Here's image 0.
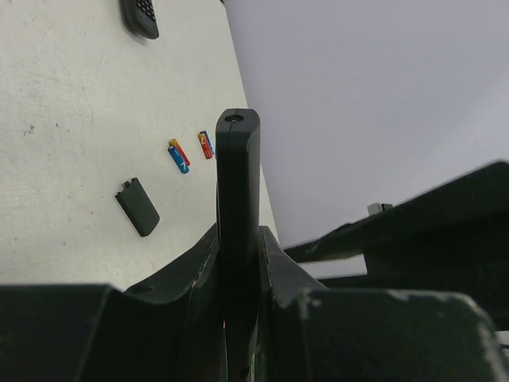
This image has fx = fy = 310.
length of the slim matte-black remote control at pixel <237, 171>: 5.0 cm
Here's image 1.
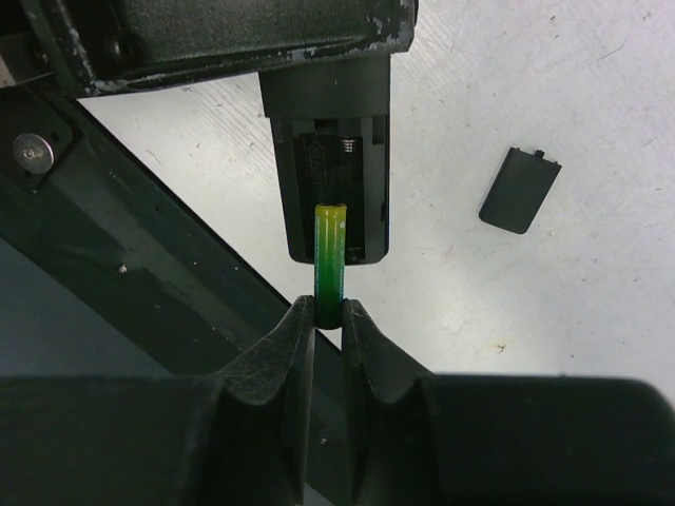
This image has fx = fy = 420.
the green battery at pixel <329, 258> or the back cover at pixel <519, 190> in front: The green battery
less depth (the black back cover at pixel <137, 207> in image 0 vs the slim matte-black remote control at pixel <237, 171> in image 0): The slim matte-black remote control
